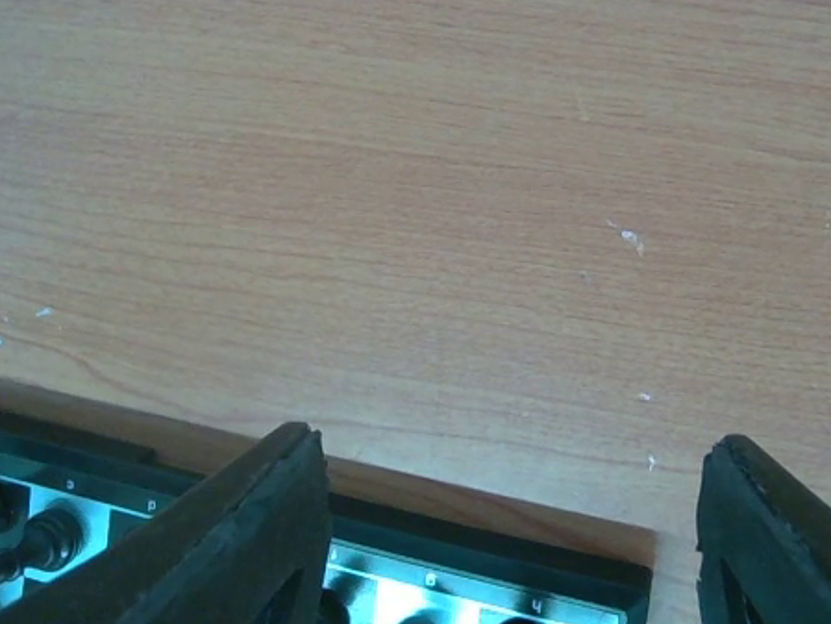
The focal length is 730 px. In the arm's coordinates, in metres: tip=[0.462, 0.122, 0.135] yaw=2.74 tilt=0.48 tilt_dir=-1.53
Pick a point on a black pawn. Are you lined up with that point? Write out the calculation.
Black pawn: pixel (52, 539)
Going straight down, the gripper lands at: (610, 322)
Gap right in the picture ≈ -0.174 m
Gap up in the picture ≈ -0.075 m
Picture right, in the arm's axes = (cos(yaw), sin(yaw)) = (cos(2.74), sin(2.74)) = (-0.920, 0.391)
Picture up, in the arm's axes = (-sin(yaw), cos(yaw)) = (-0.391, -0.920)
Move = gap right × picture right + gap up × picture up = -0.174 × (-0.920, 0.391) + (-0.075) × (-0.391, -0.920) = (0.189, 0.001) m
Target = tip + move = (0.462, 0.122) + (0.189, 0.001) = (0.651, 0.123) m
Distance to move = √(0.189² + 0.001²) = 0.189 m
Lined up (within 0.02 m)? 0.189 ≥ 0.02, so no
